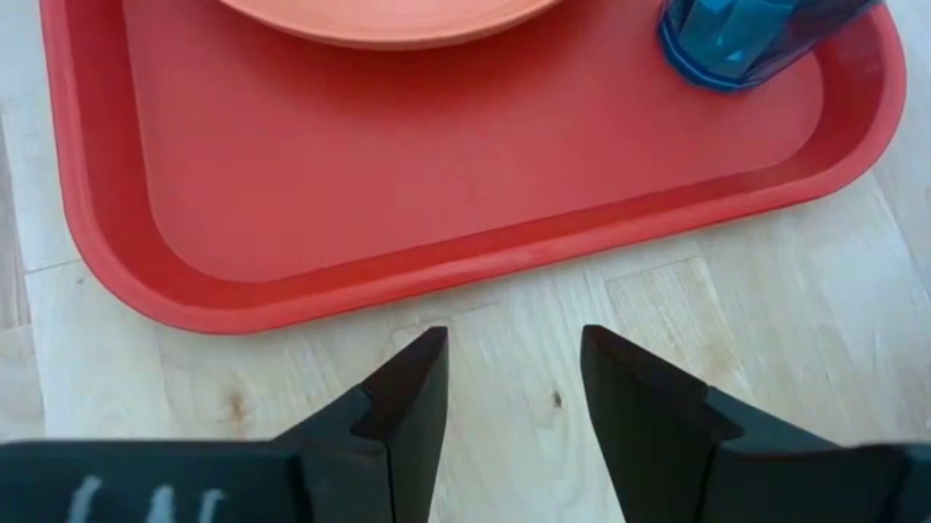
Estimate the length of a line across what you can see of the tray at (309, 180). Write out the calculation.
Physical size ≈ 30.9 cm
Edge pixels: (60, 166), (869, 166)
Size in the image = 869 - 60 = 809 px
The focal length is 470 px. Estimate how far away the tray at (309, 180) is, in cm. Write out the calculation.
Distance = focal length · physical size / size in the image = 470 · 30.9 / 809 = 18.0 cm
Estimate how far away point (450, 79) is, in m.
0.208
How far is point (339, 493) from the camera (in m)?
0.043
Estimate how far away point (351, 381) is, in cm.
18.6
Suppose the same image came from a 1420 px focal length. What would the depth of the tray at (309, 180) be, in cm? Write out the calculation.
Distance = focal length · physical size / size in the image = 1420 · 30.9 / 809 = 54.2 cm
